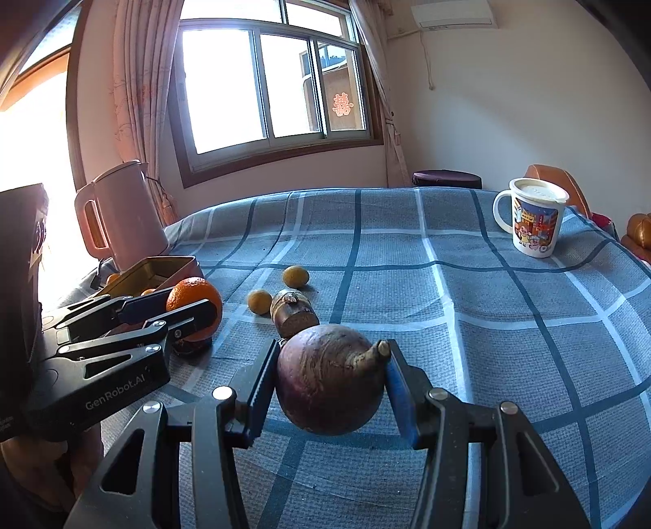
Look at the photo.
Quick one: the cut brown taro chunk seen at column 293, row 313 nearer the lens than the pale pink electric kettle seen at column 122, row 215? yes
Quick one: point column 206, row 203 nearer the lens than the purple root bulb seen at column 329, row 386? no
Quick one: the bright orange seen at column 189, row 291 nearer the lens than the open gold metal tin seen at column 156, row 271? yes
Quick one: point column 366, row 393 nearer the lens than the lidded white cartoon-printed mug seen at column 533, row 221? yes
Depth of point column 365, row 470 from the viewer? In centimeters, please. 11.0 centimeters
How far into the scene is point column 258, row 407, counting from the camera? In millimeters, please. 74 millimeters
